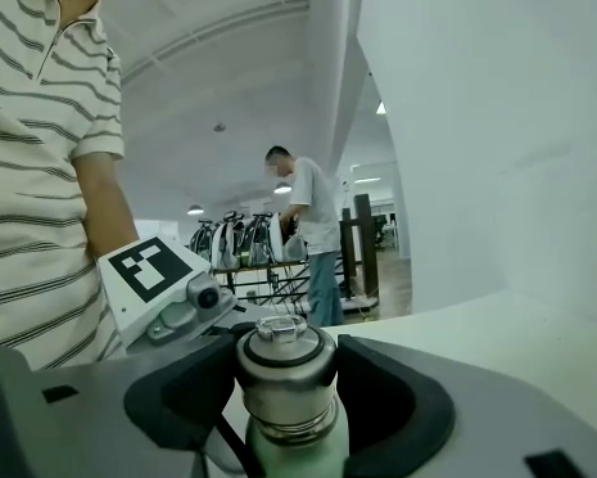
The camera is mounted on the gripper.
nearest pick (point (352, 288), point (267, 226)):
Point (267, 226)
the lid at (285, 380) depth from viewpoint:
7 cm
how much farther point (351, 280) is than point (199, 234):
94 cm
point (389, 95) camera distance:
82 cm
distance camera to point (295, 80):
284 cm
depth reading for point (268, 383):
7 cm
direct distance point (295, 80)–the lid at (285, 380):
395 cm
